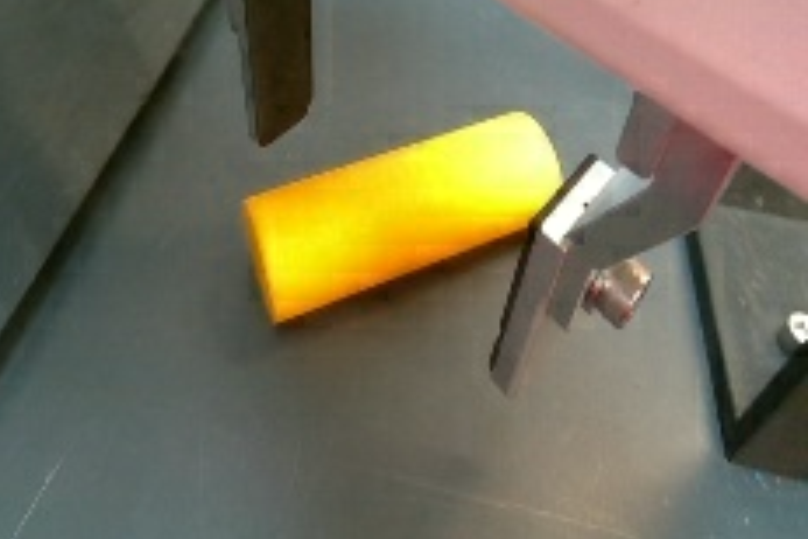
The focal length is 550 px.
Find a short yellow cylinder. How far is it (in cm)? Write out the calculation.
Location: (320, 239)
Opposite edges: (256, 262), (558, 161)
Apparent size = √((558 − 256)² + (262 − 161)²) = 318 px
Physical size ≈ 10.1 cm
Depth = focal length × physical size / apparent size = 550 × 10.1 / 318 = 17.5 cm
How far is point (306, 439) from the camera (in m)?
0.153
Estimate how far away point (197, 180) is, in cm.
20.1
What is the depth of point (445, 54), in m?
0.245
